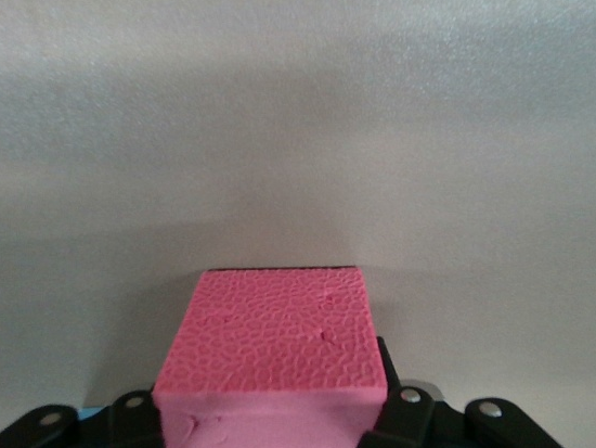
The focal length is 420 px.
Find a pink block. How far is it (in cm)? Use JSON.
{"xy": [271, 376], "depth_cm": 10.4}
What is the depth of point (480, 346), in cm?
17.1
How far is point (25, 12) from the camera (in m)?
0.131
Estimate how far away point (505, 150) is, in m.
0.146
